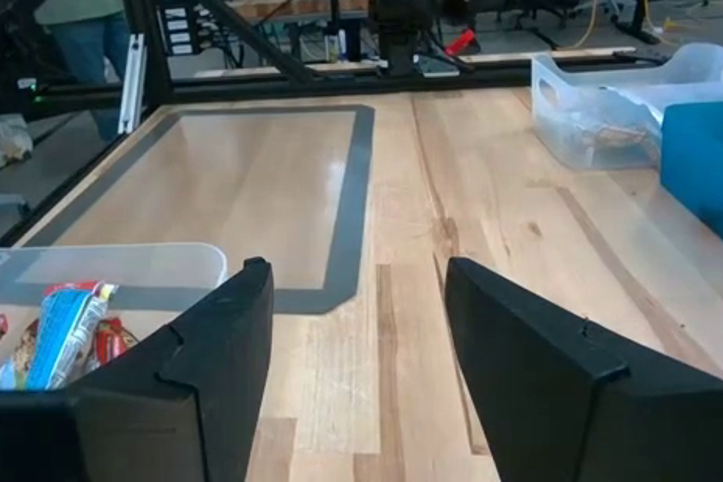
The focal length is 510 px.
### right of the claw: the teal bin at (x=703, y=164)?
Yep

### Along the direction of approach, how far does the teal bin at (x=703, y=164) lie ahead of the tips? In millimeters, please.
278

